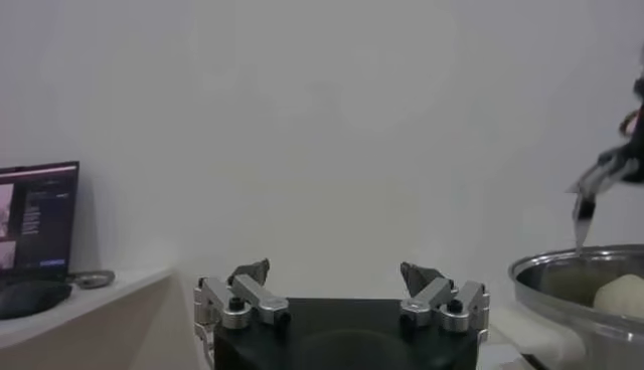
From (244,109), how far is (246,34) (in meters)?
0.160

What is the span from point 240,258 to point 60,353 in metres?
0.460

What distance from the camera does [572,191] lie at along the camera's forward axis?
24.34 inches

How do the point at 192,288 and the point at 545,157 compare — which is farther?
the point at 192,288

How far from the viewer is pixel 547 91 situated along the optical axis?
627mm

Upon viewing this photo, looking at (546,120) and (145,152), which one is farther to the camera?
(145,152)

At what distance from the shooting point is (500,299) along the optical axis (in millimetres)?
634

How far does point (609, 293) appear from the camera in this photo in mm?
378

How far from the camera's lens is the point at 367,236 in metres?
0.668

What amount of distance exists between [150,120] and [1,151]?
0.369 m

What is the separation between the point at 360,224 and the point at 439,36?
406 mm

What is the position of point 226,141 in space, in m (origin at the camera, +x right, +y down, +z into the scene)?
(-0.206, -0.096, 0.704)

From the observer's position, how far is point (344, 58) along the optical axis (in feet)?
2.221

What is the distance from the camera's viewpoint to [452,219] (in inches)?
25.50

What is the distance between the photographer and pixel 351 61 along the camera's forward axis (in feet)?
2.215

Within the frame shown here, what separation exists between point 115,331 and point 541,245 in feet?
2.980

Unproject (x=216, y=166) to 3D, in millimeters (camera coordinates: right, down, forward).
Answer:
(-228, -43, 706)

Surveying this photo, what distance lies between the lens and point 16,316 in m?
0.445

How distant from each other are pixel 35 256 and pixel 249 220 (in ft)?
1.496

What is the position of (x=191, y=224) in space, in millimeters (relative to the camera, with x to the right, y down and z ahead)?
(-284, 82, 711)
